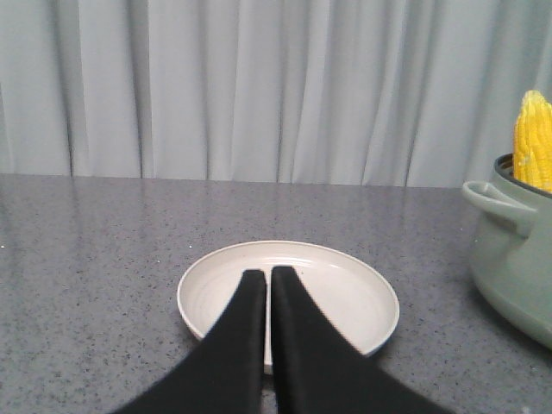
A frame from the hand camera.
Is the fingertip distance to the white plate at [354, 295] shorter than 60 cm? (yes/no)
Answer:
yes
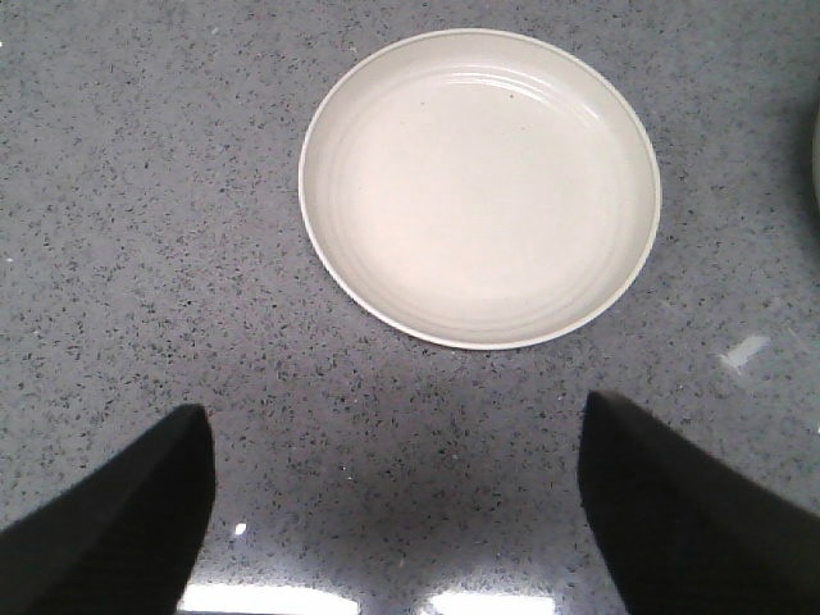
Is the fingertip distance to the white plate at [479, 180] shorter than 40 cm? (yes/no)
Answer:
yes
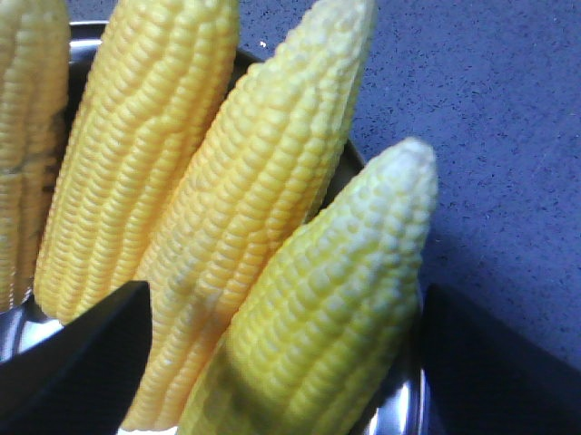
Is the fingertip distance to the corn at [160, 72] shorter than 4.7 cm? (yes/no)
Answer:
no
